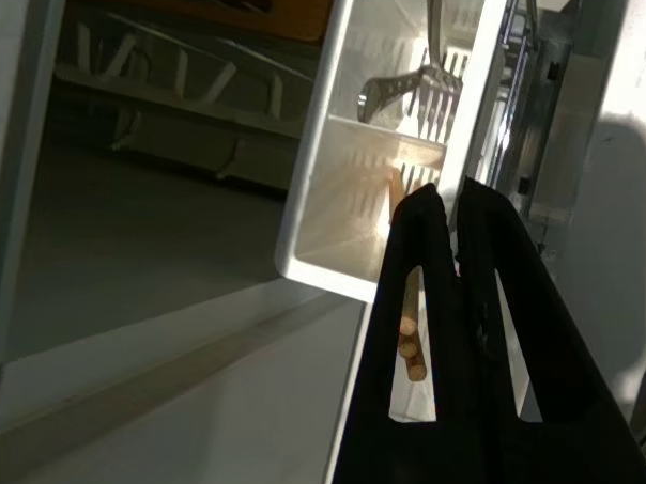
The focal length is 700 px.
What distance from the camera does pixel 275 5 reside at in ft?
1.29

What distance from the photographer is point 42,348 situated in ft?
0.68

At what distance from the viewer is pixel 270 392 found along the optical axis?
35.8 centimetres

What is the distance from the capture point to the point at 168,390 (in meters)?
0.27

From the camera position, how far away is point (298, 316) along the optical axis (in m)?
0.39

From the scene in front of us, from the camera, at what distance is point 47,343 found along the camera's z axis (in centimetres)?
21.0

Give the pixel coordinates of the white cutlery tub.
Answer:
(320, 200)

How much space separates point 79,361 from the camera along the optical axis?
0.723 feet

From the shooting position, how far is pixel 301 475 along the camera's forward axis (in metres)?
0.43
